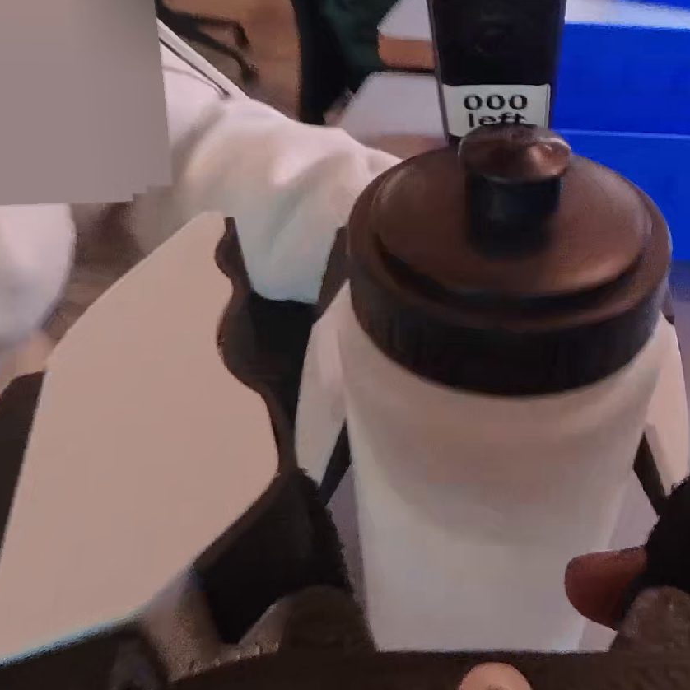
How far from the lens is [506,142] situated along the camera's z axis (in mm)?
114

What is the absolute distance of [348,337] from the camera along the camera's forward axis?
0.140 meters

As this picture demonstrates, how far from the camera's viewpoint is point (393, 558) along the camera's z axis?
6.74 inches

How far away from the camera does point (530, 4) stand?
18.8 cm

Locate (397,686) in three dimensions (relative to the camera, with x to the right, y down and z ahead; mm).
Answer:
(5, 26, 56)

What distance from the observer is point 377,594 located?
195 millimetres

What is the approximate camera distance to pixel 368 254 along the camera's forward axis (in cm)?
12.3

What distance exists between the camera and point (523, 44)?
20.2 centimetres

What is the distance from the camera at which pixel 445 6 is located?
19.3cm

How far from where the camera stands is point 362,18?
3.267ft
